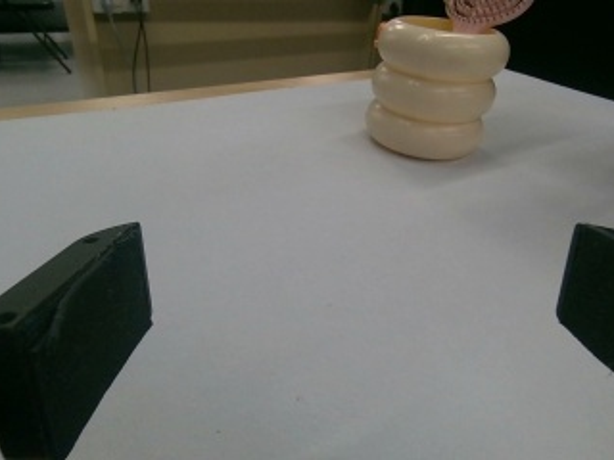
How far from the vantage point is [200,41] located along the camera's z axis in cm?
148.8

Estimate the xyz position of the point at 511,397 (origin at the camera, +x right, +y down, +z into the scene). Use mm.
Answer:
(85, 70, 171)

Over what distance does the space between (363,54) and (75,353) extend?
1.878 metres

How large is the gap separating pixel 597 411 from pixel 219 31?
1605 mm

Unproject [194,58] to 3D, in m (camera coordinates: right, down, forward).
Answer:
(-0.408, -0.623, 1.510)

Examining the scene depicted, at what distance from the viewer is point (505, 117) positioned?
472 millimetres

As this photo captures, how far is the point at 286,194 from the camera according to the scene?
0.962ft

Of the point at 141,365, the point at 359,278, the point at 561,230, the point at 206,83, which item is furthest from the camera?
the point at 206,83

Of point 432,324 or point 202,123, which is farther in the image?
point 202,123

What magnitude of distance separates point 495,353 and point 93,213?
0.238 metres

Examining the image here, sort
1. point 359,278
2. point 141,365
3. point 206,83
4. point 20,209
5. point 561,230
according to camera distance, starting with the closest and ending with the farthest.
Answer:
point 141,365 < point 359,278 < point 20,209 < point 561,230 < point 206,83

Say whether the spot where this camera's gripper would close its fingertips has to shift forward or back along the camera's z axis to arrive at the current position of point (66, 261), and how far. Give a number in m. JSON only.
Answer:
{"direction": "back", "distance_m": 0.038}

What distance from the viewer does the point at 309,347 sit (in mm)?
185

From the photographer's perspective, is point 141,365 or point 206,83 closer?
point 141,365

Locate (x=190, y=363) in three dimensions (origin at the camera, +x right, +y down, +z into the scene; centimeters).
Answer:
(-4.8, 5.6, 17.4)

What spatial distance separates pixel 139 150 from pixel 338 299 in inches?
8.55

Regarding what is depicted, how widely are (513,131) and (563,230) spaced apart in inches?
7.67

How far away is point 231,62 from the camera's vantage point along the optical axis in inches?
61.84

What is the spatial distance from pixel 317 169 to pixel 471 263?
13.9 centimetres

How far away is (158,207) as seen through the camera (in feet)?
0.876

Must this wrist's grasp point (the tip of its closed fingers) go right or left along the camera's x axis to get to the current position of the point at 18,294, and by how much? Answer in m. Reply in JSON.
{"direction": "left", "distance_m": 0.055}

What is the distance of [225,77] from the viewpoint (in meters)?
1.589

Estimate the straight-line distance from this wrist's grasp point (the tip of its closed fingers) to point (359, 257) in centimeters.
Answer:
13.2

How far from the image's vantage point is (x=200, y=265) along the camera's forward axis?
225 mm

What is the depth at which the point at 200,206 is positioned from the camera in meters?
0.272

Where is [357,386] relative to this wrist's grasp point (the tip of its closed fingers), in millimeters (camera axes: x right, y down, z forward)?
(10, 62, 59)

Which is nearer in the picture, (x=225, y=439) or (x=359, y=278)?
(x=225, y=439)
